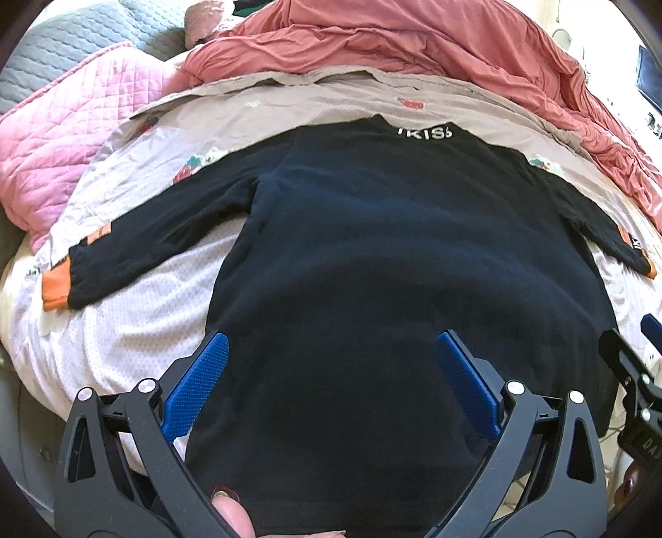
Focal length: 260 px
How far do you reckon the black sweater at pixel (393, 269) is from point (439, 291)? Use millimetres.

38 mm

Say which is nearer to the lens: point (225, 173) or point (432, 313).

point (432, 313)

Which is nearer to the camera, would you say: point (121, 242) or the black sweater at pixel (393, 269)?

the black sweater at pixel (393, 269)

